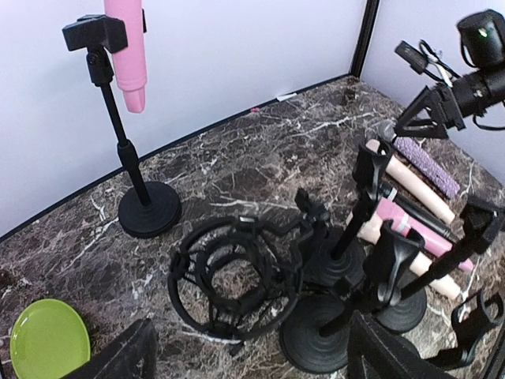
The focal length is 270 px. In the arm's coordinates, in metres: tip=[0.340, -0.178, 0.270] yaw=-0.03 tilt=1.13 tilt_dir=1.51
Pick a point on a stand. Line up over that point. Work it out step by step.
Stand: pixel (150, 205)
Where the gripper would land: (242, 368)
Gap right in the picture ≈ -0.148 m
Gap up in the picture ≈ 0.238 m
Picture right, in the arm's axes = (cos(yaw), sin(yaw)) = (cos(-0.03), sin(-0.03)) = (1.000, -0.030)
Picture up, in the arm's axes = (-sin(yaw), cos(yaw)) = (0.030, 1.000)
Move = gap right · picture right + gap up · picture up = -0.148 · (1.000, -0.030) + 0.238 · (0.030, 1.000) = (-0.141, 0.242) m
Target = tip + move = (0.340, -0.178) + (-0.141, 0.242) = (0.199, 0.064) m
Length of the move = √((-0.141)² + 0.242²) = 0.280 m
Lined up before the move (within 0.02 m)? 0.280 ≥ 0.02, so no
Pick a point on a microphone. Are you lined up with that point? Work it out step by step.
Microphone: pixel (129, 61)
Where the gripper would land: (242, 368)
Gap right in the picture ≈ -0.108 m
Gap up in the picture ≈ 0.211 m
Picture right, in the arm's axes = (cos(yaw), sin(yaw)) = (cos(-0.03), sin(-0.03)) = (1.000, -0.030)
Picture up, in the arm's axes = (-sin(yaw), cos(yaw)) = (0.030, 1.000)
Move = gap right · picture right + gap up · picture up = -0.108 · (1.000, -0.030) + 0.211 · (0.030, 1.000) = (-0.102, 0.214) m
Target = tip + move = (0.340, -0.178) + (-0.102, 0.214) = (0.238, 0.036) m
Length of the move = √((-0.102)² + 0.214²) = 0.237 m
Lined up (within 0.02 m)? 0.237 ≥ 0.02, so no
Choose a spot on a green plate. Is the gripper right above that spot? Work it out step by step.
Green plate: pixel (50, 339)
Where the gripper would land: (242, 368)
Gap right in the picture ≈ -0.279 m
Gap up in the picture ≈ 0.001 m
Picture right, in the arm's axes = (cos(yaw), sin(yaw)) = (cos(-0.03), sin(-0.03)) = (1.000, -0.030)
Picture up, in the arm's axes = (-sin(yaw), cos(yaw)) = (0.030, 1.000)
Move = gap right · picture right + gap up · picture up = -0.279 · (1.000, -0.030) + 0.001 · (0.030, 1.000) = (-0.279, 0.009) m
Target = tip + move = (0.340, -0.178) + (-0.279, 0.009) = (0.061, -0.169) m
Length of the move = √((-0.279)² + 0.009²) = 0.279 m
Lined up (within 0.02 m)? 0.279 ≥ 0.02, so no
